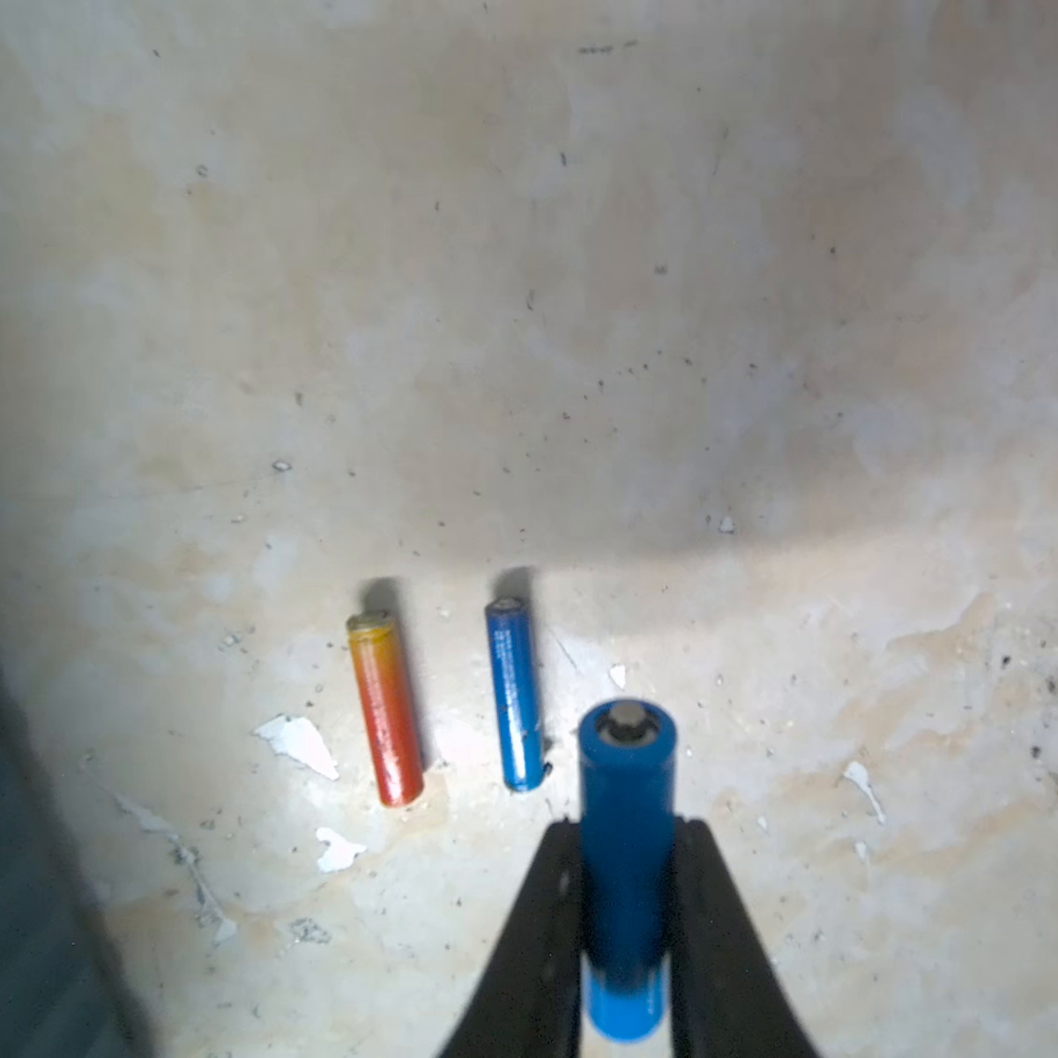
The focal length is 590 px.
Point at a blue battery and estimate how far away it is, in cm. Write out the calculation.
Position in the image: (504, 614)
Edges: (505, 597), (526, 791)
Apparent size = √((526 − 505)² + (791 − 597)²) = 195 px
Physical size ≈ 4.4 cm
Depth = focal length × physical size ÷ apparent size = 590 × 4.4 ÷ 195 = 13.3 cm
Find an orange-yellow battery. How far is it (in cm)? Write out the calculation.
Position in the image: (375, 641)
Edges: (368, 612), (407, 803)
Apparent size = √((407 − 368)² + (803 − 612)²) = 195 px
Physical size ≈ 4.3 cm
Depth = focal length × physical size ÷ apparent size = 590 × 4.3 ÷ 195 = 13.0 cm
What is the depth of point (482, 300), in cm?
12.6
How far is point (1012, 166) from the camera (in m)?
0.13
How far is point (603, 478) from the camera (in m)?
0.14
